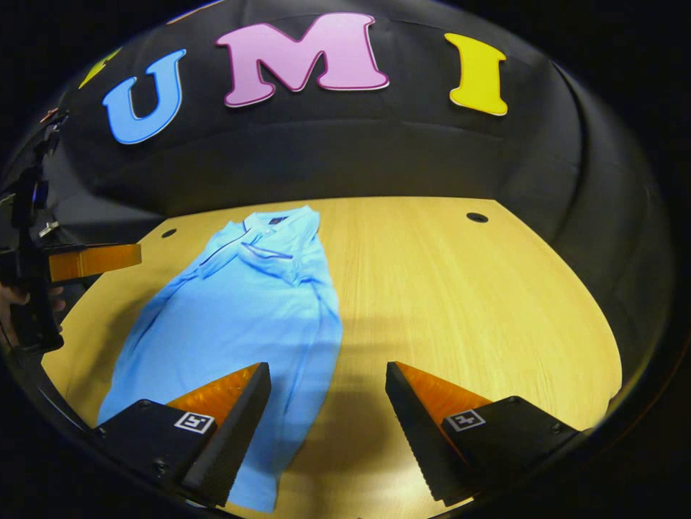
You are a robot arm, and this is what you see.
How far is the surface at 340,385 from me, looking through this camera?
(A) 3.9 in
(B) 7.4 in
B
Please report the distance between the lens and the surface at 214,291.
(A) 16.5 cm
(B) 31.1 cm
B
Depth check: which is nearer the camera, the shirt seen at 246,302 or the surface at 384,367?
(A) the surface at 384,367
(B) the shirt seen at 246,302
A
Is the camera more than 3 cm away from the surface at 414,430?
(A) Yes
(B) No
A
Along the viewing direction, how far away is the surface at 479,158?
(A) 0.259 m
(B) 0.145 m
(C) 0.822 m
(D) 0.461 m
D
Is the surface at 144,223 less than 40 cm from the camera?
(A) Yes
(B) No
B
